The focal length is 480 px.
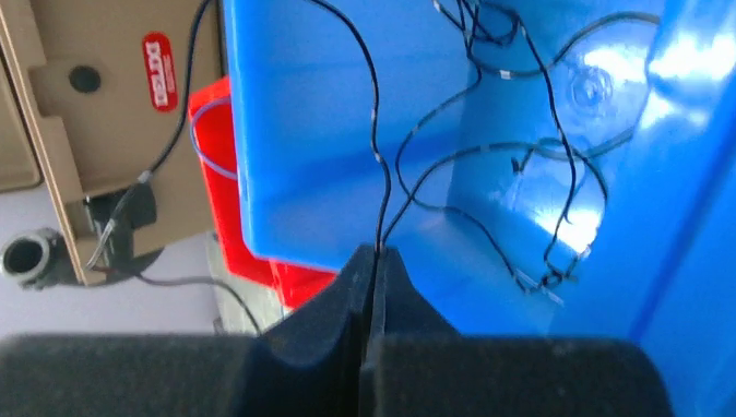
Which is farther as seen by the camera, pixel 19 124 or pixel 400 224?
pixel 19 124

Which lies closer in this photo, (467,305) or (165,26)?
(467,305)

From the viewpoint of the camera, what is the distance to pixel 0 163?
2.140 feet

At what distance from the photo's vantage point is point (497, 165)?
219mm

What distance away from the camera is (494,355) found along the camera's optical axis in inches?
1.26

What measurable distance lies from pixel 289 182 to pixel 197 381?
0.534 ft

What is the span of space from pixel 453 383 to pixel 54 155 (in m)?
0.480

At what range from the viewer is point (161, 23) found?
0.437 metres

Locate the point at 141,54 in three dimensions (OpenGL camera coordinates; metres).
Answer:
(-0.206, 0.141, -0.439)

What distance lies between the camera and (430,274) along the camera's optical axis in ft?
0.763

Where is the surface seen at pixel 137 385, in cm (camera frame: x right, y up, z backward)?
(-1.5, -1.2, -3.2)

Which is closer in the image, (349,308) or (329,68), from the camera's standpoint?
(349,308)

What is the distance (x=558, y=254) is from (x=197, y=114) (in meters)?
0.247

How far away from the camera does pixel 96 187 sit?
18.12 inches

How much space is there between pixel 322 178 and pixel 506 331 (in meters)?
0.106

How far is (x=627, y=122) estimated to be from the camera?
0.530 feet

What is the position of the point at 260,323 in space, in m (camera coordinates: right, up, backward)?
(-0.144, -0.155, -0.655)

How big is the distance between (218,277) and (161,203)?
299 mm

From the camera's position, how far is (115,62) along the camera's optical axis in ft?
1.401

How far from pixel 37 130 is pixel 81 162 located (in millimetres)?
46

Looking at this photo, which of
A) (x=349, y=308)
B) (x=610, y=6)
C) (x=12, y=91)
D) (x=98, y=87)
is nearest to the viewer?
(x=349, y=308)

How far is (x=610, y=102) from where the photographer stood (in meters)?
0.165

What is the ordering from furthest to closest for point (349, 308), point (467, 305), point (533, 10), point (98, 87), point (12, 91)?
point (12, 91) > point (98, 87) > point (467, 305) > point (533, 10) > point (349, 308)
